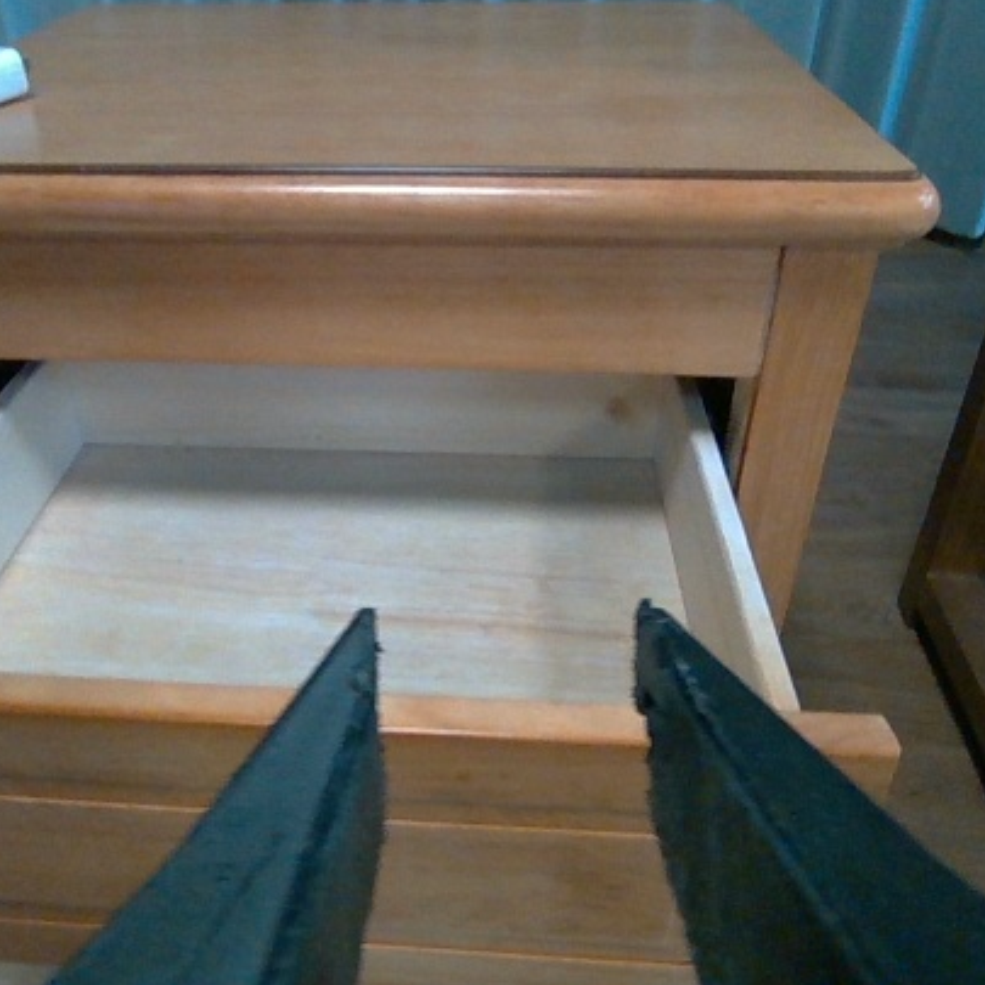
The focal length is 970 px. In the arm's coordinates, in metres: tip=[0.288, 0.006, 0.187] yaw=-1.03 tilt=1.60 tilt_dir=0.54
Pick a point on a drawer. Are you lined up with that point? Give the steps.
Drawer: at (57, 653)
Spot straight below the gripper: (487, 945)
Offset right in the image ≈ -0.176 m
Offset up in the image ≈ 0.247 m
Image right, in the arm's axes = (cos(yaw), sin(yaw)) = (cos(-1.03), sin(-1.03)) = (0.515, -0.857)
Image up, in the arm's axes = (-sin(yaw), cos(yaw)) = (0.857, 0.515)
Move = offset right × image right + offset up × image up = -0.176 × (0.515, -0.857) + 0.247 × (0.857, 0.515) = (0.121, 0.278) m
Goal = tip + move = (0.288, 0.006) + (0.121, 0.278) = (0.409, 0.284) m
Distance to move = √(0.121² + 0.278²) = 0.303 m
Lined up (within 0.02 m)? 0.303 ≥ 0.02, so no
